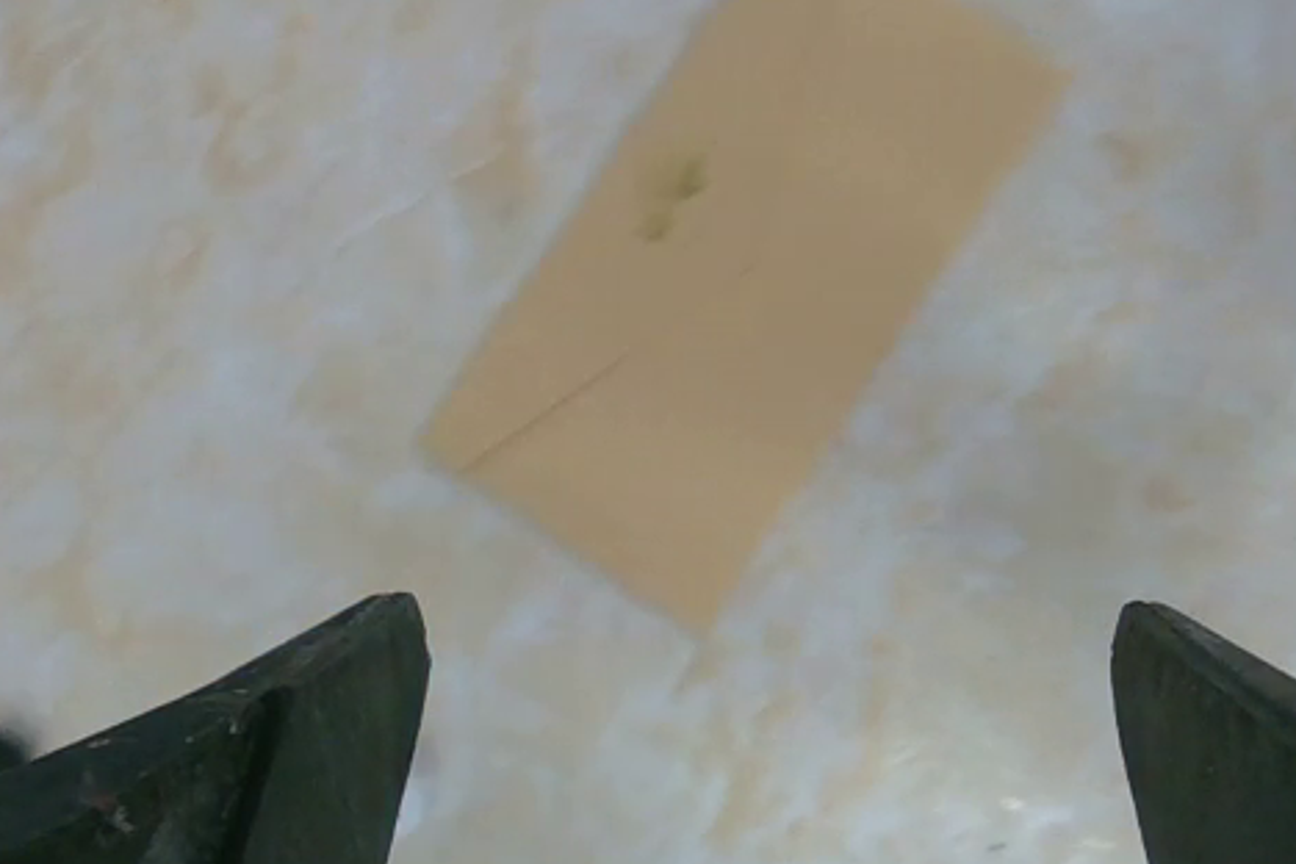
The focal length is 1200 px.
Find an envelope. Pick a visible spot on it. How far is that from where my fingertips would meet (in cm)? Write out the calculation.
Where the fingertips would meet: pixel (759, 635), depth: about 14.9 cm
Envelope: pixel (693, 333), depth: about 38.9 cm
Ahead = object depth - fingertip depth = 38.9 - 14.9 = 24.0 cm
Right of the fingertips: about -2.1 cm
Down from the fingertips: about -6.6 cm
Straight-line distance = sqrt(ahead^2 + right^2 + down^2) = sqrt(24.0^2 + (-2.1)^2 + (-6.6)^2) = 25.0 cm
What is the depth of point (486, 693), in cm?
38.0
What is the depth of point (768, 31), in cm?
39.9
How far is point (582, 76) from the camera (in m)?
0.398
